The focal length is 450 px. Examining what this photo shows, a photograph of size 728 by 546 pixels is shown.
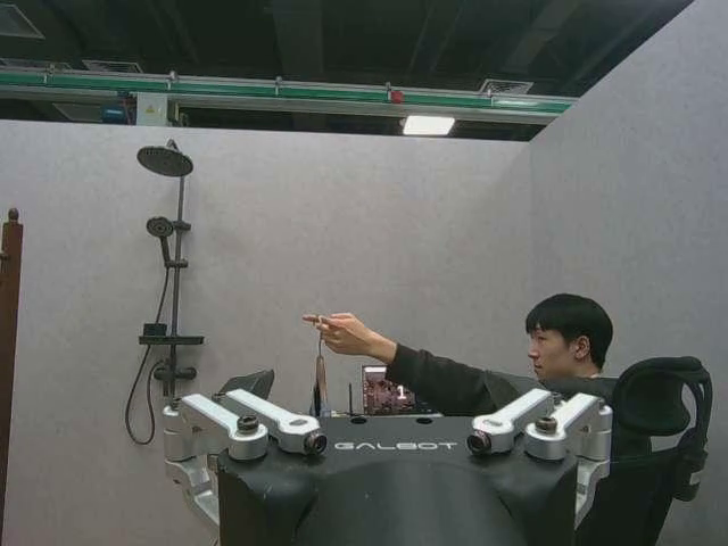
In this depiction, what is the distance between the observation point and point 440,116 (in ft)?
14.179

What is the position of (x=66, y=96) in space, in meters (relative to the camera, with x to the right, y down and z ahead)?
(-2.701, -1.666, 4.070)

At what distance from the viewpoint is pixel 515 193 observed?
94.39 inches

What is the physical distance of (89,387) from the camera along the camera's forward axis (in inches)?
83.08

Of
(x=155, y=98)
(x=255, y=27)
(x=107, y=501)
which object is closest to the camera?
(x=107, y=501)

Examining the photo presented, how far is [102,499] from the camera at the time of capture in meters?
2.067

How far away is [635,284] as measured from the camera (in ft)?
5.226

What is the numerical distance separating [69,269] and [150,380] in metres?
0.676

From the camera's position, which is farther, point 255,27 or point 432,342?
point 255,27

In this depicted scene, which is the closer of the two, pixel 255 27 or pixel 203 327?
pixel 203 327

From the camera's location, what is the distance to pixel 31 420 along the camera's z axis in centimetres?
207.2

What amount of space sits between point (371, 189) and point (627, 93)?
118.0 centimetres

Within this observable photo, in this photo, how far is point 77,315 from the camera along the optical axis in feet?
7.017

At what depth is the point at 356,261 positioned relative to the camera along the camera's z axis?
89.96 inches

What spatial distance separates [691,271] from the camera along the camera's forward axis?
1356 mm

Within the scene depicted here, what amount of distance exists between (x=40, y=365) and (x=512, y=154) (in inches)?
102.82

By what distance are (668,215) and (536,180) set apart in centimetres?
93.7

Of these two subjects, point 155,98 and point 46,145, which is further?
point 155,98

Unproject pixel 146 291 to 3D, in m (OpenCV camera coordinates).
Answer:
(-1.046, 0.075, 2.179)

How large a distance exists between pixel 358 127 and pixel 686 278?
4482 mm

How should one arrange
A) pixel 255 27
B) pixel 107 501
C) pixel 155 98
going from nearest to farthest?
pixel 107 501 < pixel 155 98 < pixel 255 27

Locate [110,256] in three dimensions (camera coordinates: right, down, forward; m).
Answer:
(-1.223, -0.098, 2.181)

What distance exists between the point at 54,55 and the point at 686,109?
5.214 m
